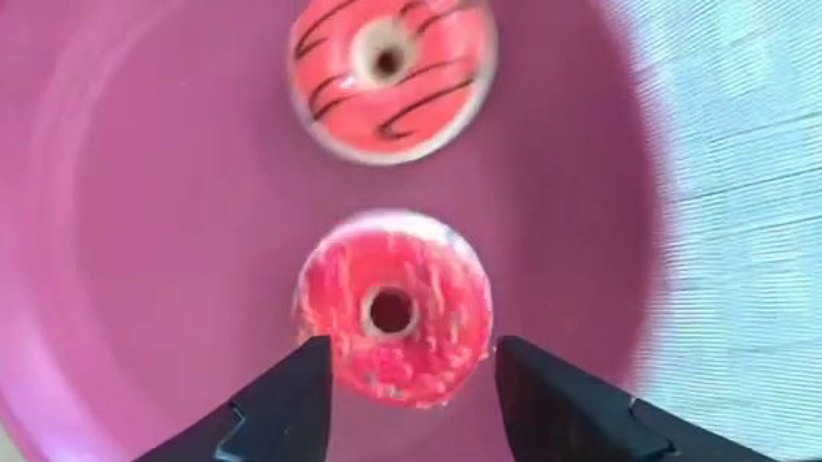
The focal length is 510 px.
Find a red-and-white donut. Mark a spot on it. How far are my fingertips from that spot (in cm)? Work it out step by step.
Where the fingertips would meet: at (422, 363), depth ≈ 10.9 cm
Red-and-white donut: at (390, 56), depth ≈ 11.7 cm
Ahead = object depth − fingertip depth = 11.7 − 10.9 = 0.8 cm
Right of the fingertips ≈ -0.7 cm
Down from the fingertips ≈ -7.0 cm
Straight-line distance = √(ahead² + right² + down²) = √(0.8² + (-0.7)² + (-7.0)²) = 7.1 cm
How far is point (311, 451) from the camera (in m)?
0.083
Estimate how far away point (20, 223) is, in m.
0.159
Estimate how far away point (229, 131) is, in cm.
14.4
